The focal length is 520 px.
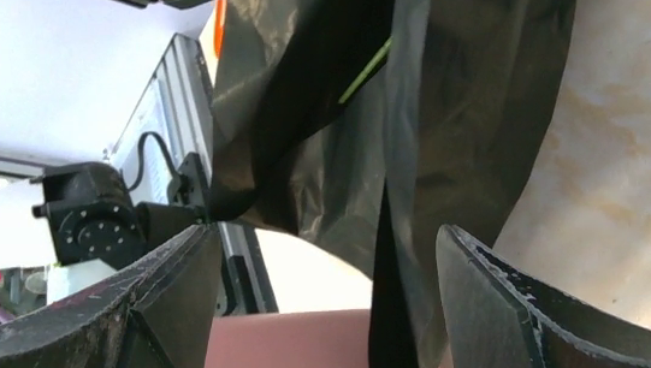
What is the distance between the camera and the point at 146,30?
68.6cm

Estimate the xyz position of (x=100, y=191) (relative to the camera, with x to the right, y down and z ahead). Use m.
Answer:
(-0.194, 0.006, 0.452)

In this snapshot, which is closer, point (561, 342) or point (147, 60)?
point (561, 342)

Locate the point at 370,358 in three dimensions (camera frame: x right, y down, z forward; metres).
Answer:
(0.020, 0.079, 0.237)

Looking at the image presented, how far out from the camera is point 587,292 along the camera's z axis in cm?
23.9

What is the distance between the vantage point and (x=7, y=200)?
1.418ft

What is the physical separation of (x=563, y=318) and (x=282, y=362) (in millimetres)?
164

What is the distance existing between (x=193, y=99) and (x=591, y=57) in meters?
0.470

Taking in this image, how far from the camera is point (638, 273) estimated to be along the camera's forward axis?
8.79 inches

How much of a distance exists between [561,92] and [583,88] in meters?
0.011

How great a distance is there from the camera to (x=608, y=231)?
0.235 meters

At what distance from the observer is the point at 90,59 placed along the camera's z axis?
692 mm

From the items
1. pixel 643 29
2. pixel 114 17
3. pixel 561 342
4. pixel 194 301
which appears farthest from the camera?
pixel 114 17

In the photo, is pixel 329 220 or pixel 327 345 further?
pixel 329 220

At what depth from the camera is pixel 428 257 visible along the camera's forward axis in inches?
8.19

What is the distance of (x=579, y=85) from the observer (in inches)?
10.05

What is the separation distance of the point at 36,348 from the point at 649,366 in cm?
6.8

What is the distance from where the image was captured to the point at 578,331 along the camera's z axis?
0.248ft

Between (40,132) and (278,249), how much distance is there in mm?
506

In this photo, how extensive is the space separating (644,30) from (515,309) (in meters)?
0.210

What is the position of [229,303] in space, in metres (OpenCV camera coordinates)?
(-0.084, 0.105, 0.464)

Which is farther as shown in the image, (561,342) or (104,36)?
(104,36)

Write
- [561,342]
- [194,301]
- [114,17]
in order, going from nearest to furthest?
[561,342] < [194,301] < [114,17]
